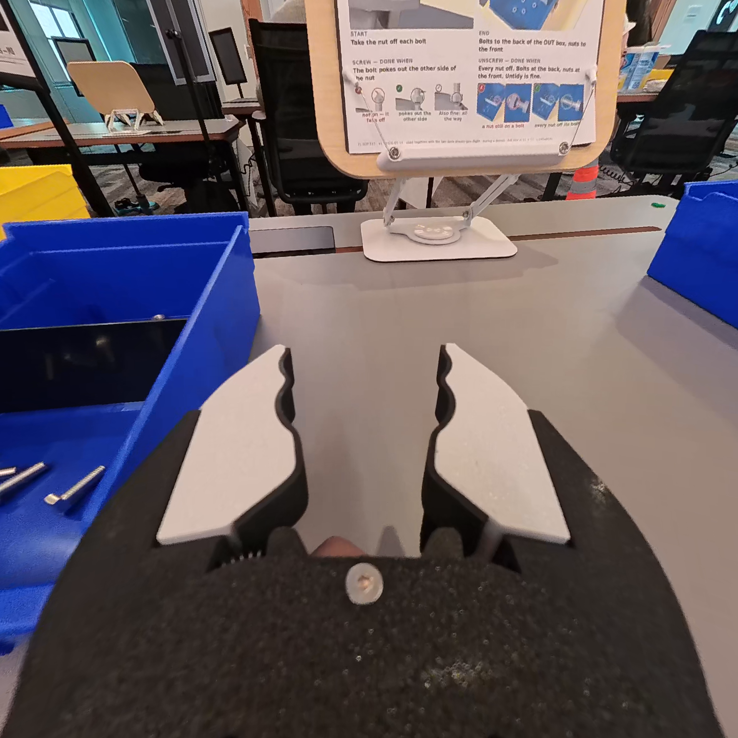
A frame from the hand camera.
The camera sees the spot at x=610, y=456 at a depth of 21.6 cm.
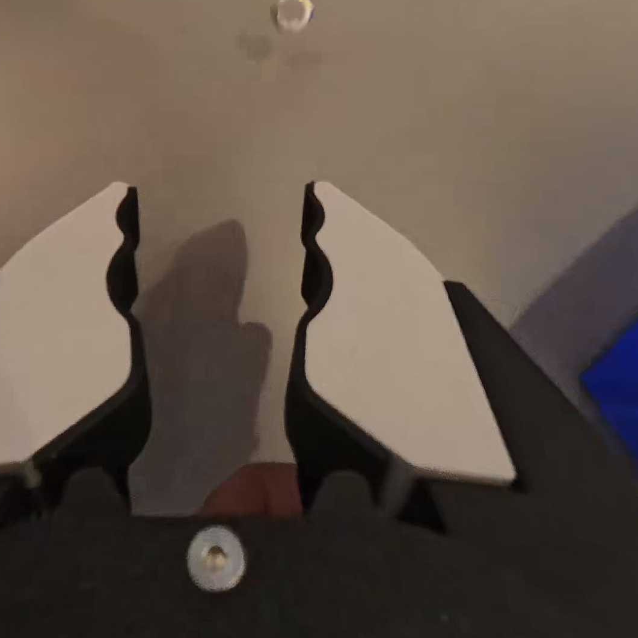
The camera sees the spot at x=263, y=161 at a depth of 17.5 cm.
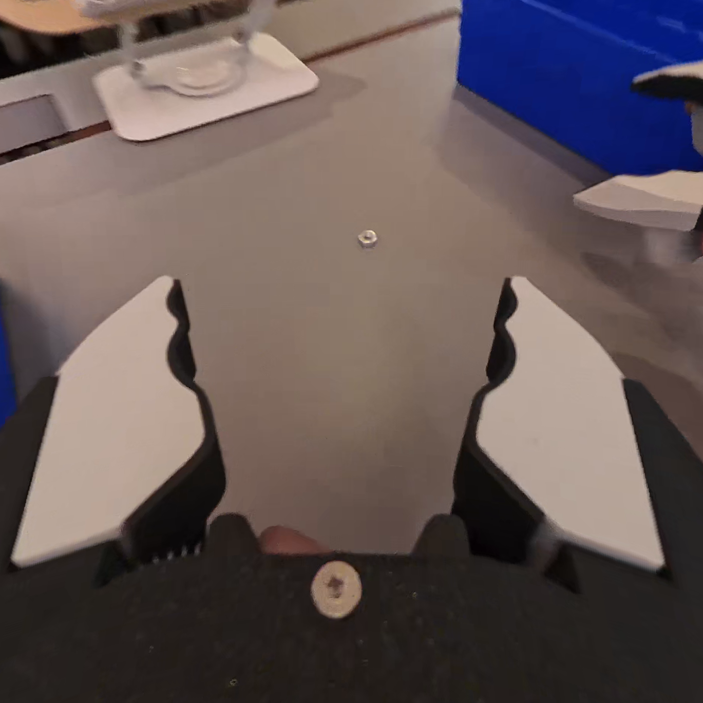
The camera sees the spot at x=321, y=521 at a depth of 22.9 cm.
